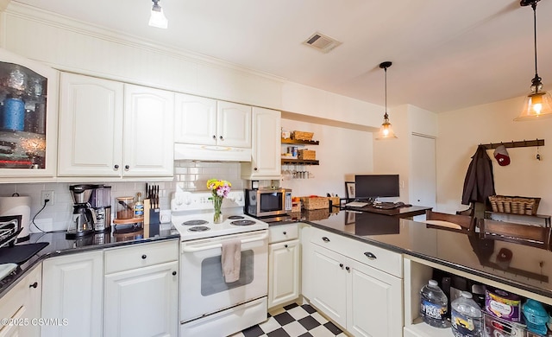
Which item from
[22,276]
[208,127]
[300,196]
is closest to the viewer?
[22,276]

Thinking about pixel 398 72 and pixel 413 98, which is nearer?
pixel 398 72

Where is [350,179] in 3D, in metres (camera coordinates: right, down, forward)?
(1.20, 0.17, 3.71)

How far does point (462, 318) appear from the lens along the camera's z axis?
3.93 feet

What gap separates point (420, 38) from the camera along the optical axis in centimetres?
184

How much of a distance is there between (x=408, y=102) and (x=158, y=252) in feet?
12.3

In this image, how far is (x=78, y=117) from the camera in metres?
1.69

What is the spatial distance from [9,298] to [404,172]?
4.12 m

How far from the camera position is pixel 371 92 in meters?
3.11

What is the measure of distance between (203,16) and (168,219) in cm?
177

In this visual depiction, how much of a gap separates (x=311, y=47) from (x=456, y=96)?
250 cm

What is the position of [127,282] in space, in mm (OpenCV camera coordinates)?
(-1025, 781, 1585)

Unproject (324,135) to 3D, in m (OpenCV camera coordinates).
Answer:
(0.74, -0.50, 3.49)

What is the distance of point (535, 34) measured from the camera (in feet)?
5.64

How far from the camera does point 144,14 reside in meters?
1.59

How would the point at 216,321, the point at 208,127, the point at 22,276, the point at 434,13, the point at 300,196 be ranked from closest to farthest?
the point at 22,276 → the point at 434,13 → the point at 216,321 → the point at 208,127 → the point at 300,196

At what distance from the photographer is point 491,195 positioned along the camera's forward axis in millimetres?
3375

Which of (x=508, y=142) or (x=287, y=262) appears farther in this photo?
(x=508, y=142)

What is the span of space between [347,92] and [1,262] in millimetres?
3401

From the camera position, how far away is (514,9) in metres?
1.52

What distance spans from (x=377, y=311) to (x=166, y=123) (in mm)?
2190

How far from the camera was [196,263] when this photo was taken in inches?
70.0
